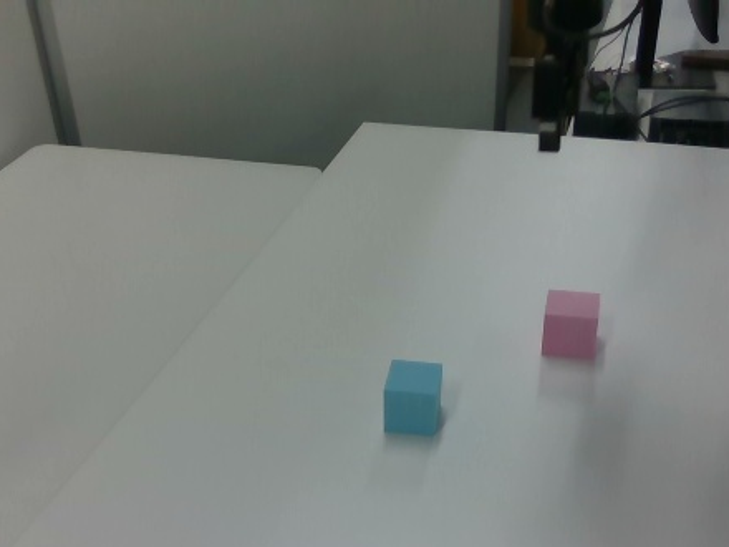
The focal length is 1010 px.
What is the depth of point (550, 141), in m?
1.032
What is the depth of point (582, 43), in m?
1.024
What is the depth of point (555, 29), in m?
0.980
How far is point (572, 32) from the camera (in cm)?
98.0
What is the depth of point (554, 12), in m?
0.972
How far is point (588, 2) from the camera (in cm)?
96.6
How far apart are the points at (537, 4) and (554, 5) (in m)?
0.018
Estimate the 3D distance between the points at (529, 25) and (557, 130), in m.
0.106
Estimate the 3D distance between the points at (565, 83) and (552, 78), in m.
0.037
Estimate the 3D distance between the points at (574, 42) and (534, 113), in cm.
8.9
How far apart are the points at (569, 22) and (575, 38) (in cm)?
5.3
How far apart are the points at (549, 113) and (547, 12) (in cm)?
9.4
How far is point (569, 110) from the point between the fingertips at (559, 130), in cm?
4.4
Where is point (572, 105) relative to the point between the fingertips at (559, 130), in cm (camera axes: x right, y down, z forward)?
2.0, -3.3, 2.2
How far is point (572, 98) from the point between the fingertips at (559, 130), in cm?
4.7
